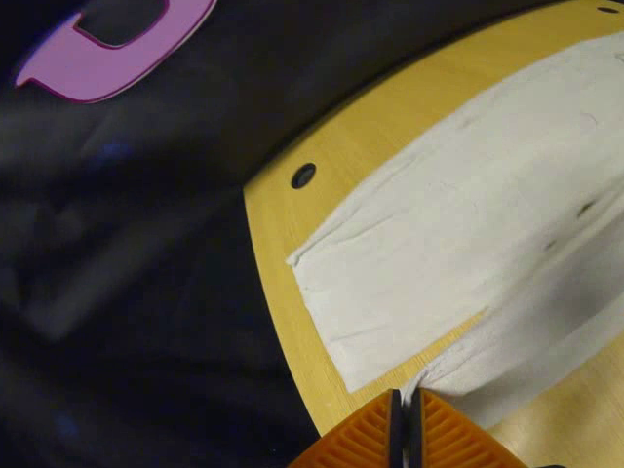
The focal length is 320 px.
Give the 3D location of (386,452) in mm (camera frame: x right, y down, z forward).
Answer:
(19, 85, 81)

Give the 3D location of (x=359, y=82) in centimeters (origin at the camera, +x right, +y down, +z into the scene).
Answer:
(5.6, -27.8, 44.7)

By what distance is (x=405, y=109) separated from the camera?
389 mm

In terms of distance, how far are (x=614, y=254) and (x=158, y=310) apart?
0.636m

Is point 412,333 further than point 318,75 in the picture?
No

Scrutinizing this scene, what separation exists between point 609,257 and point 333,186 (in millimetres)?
322

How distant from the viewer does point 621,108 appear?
18.7cm

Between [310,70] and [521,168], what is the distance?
331 mm

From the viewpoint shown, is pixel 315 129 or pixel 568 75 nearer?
pixel 568 75

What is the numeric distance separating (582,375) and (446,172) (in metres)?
0.258

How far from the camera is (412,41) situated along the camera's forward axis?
1.308 feet

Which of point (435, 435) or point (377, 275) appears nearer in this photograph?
point (435, 435)

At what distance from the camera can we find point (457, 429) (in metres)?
0.086

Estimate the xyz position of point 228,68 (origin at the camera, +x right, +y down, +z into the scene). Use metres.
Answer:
(-0.131, -0.250, 0.359)

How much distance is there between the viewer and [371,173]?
0.365 metres

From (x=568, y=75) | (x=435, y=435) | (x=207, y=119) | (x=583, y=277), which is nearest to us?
(x=435, y=435)

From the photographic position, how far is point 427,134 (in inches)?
13.40

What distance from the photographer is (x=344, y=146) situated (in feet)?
1.398

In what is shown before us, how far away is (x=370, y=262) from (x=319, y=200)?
13.3 centimetres

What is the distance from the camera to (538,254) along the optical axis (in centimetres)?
20.3

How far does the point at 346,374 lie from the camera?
0.890 ft

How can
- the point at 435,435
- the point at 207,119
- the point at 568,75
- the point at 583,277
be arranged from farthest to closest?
the point at 207,119
the point at 568,75
the point at 583,277
the point at 435,435

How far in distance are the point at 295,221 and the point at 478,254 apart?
0.241m
